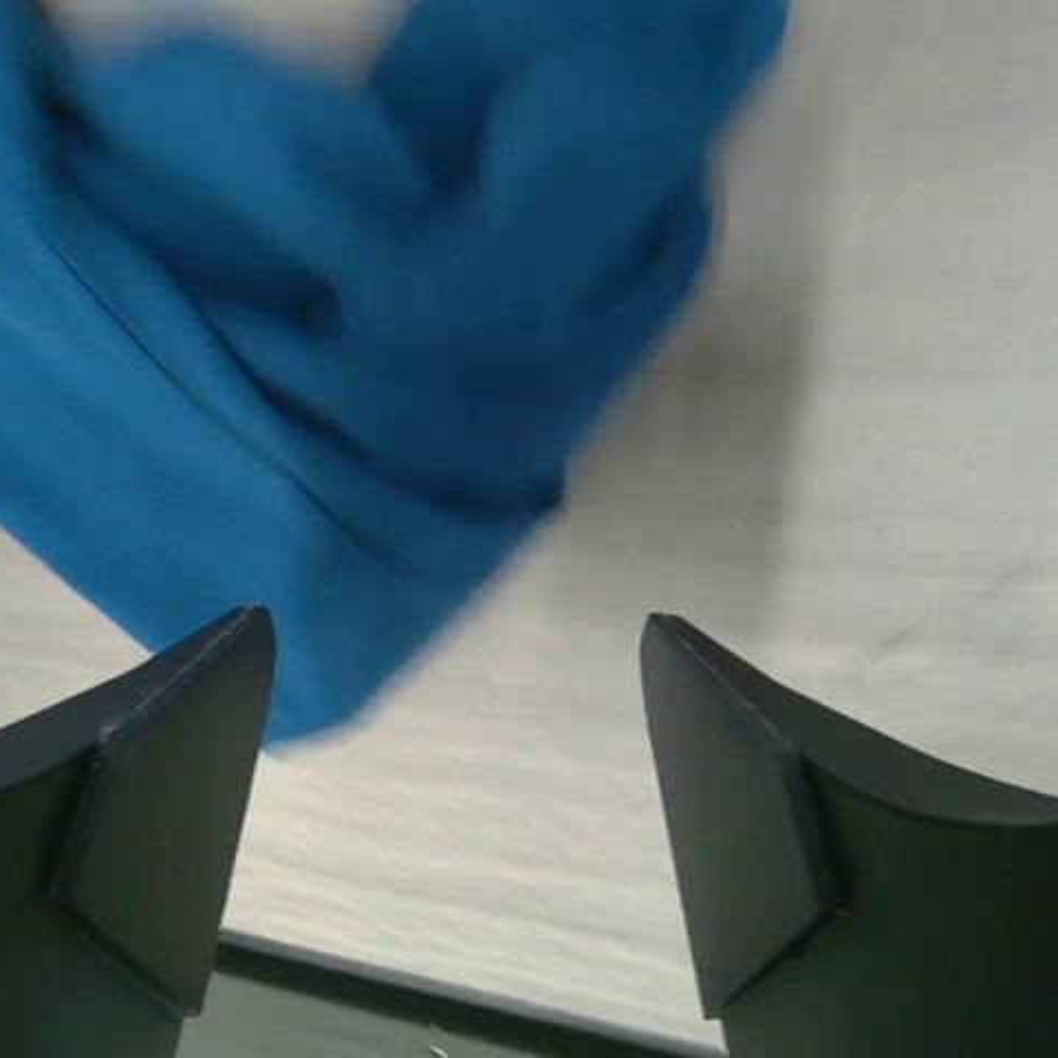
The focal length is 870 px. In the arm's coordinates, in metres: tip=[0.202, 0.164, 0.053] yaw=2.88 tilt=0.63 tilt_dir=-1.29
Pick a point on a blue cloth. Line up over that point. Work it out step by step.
Blue cloth: at (247, 329)
Where the gripper would land: (509, 567)
Error right in the picture ≈ -0.057 m
Error up in the picture ≈ 0.045 m
Picture right, in the arm's axes = (cos(yaw), sin(yaw)) = (cos(2.88), sin(2.88)) = (-0.966, 0.259)
Picture up, in the arm's axes = (-sin(yaw), cos(yaw)) = (-0.259, -0.966)
Move = error right × picture right + error up × picture up = -0.057 × (-0.966, 0.259) + 0.045 × (-0.259, -0.966) = (0.043, -0.058) m
New position = tip + move = (0.202, 0.164) + (0.043, -0.058) = (0.245, 0.106) m
Distance to move = √(0.043² + (-0.058)²) = 0.072 m
Lined up to begin with (within 0.02 m)? 0.072 ≥ 0.02, so no
